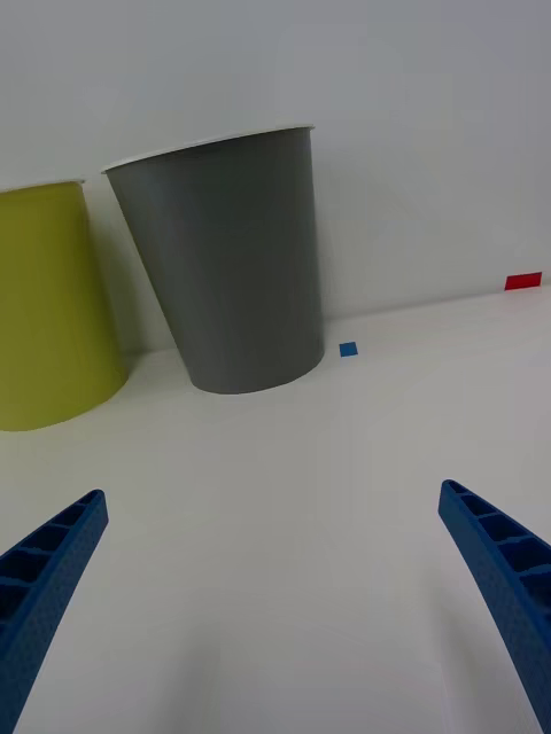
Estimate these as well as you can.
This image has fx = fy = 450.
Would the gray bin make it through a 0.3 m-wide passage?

yes

